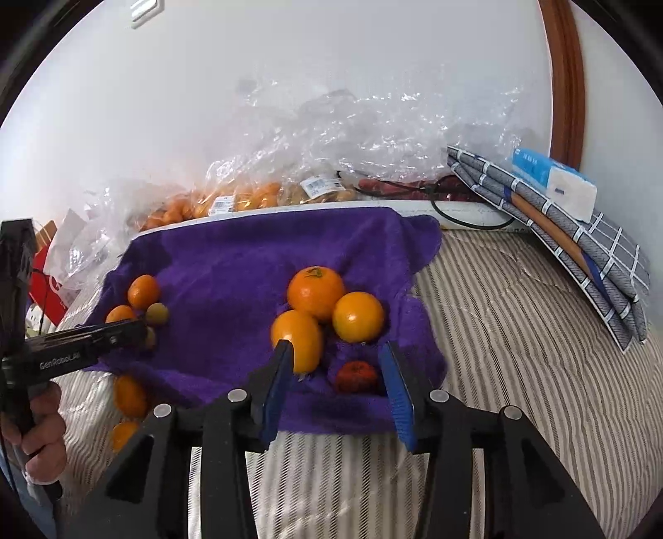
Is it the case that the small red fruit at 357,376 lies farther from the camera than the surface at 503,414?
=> yes
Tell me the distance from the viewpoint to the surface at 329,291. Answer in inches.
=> It's about 7 in away.
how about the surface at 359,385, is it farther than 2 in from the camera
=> yes
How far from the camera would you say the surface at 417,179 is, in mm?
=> About 276 mm from the camera.
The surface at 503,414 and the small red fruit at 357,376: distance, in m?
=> The distance is about 0.09 m.
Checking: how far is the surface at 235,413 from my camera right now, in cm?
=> About 7 cm.
